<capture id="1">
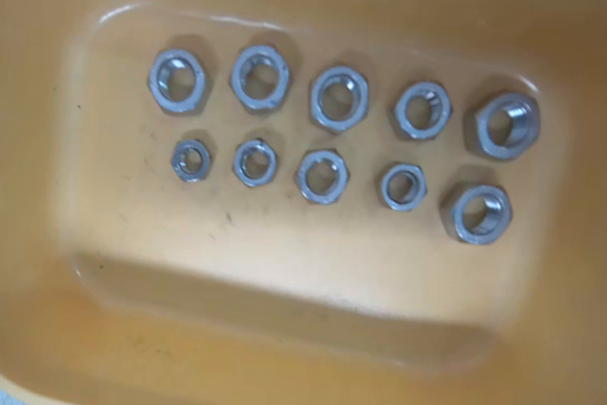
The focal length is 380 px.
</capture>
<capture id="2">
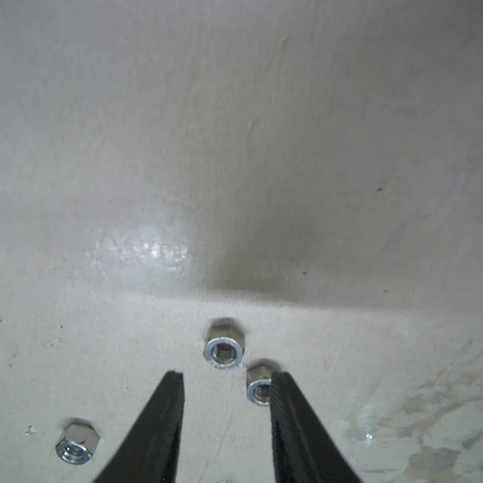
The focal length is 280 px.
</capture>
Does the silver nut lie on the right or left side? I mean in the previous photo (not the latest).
right
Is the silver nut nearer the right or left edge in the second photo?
left
